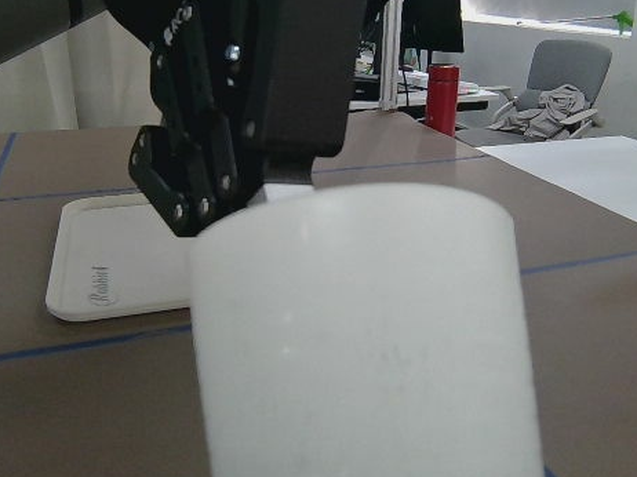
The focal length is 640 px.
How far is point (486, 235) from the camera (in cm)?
13.4
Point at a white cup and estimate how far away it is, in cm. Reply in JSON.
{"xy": [357, 313], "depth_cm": 12.1}
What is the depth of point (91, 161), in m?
1.041
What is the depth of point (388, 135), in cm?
124.5
